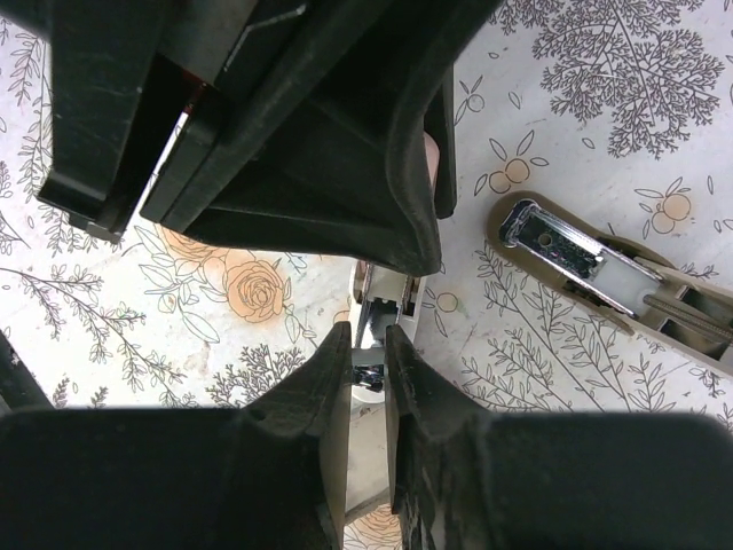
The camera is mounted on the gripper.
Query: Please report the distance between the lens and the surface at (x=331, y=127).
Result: 8.1 cm
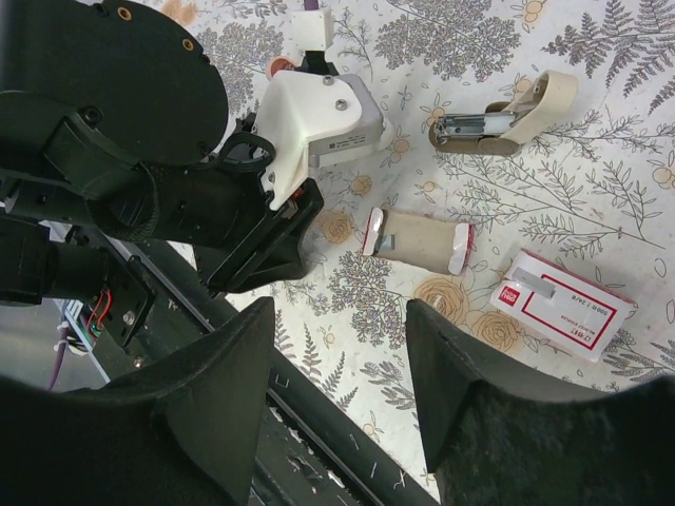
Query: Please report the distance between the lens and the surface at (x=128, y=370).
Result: 43.5 cm
